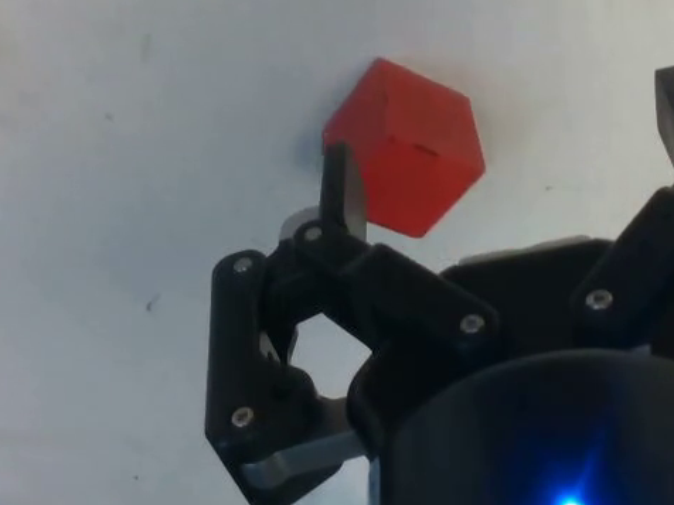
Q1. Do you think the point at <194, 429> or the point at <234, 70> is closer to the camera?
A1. The point at <234, 70>

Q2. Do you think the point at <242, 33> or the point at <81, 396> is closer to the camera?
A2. The point at <242, 33>

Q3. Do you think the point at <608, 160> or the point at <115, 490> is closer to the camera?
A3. The point at <608, 160>

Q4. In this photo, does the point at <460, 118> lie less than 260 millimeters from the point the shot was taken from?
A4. No

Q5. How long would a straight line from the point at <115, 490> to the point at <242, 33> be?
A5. About 422 millimeters

